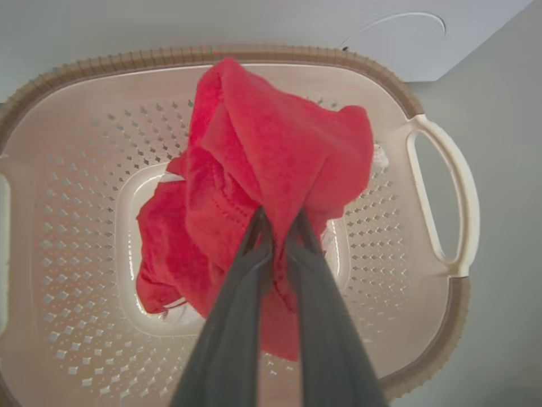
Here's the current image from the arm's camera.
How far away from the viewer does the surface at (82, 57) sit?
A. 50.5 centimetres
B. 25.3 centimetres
B
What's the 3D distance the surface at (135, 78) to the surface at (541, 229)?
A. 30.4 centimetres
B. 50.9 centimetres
B
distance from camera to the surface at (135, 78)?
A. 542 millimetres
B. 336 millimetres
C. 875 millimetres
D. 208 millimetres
D
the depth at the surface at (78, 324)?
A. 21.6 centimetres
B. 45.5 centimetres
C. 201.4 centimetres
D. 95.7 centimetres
A
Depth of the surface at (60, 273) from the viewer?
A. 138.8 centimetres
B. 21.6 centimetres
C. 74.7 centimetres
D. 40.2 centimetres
B
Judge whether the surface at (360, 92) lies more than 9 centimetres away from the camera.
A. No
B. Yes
B
